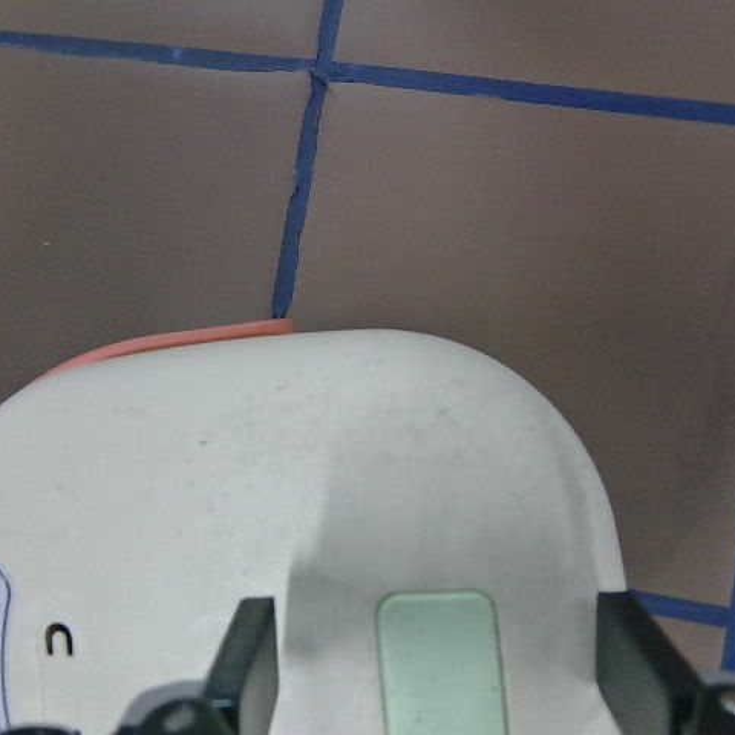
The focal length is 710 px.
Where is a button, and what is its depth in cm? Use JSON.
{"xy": [440, 659], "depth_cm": 16.8}
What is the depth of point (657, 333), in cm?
34.3
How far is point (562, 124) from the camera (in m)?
0.351
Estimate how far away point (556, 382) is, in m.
0.349
